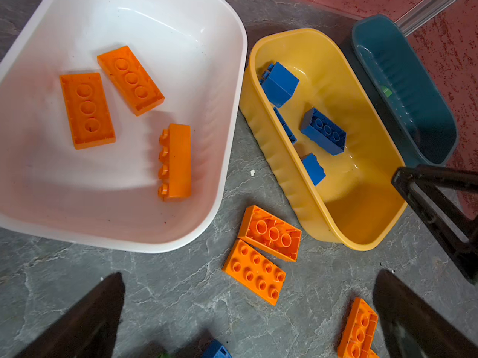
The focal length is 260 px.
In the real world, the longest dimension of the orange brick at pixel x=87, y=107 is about 66 millimetres.
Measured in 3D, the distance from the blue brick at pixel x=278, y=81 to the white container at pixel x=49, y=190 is 252 millimetres.
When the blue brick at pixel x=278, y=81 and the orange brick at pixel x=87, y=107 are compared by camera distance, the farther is the blue brick.
